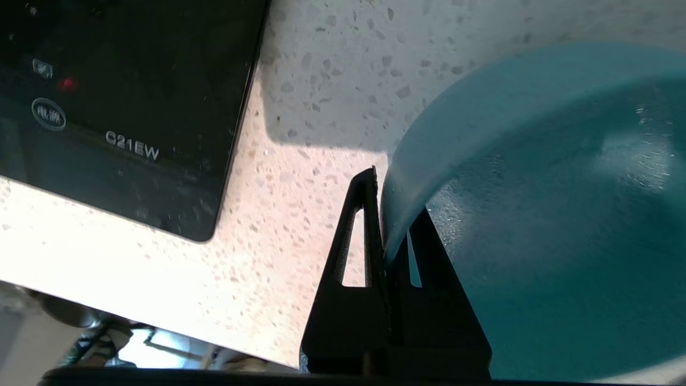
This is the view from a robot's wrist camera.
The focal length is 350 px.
farthest of the point at 130,280 and the black cooktop at pixel 118,107 - the point at 130,280
the point at 552,173 depth (from camera) - 14 cm
distance camera to the point at 202,235 - 16 cm
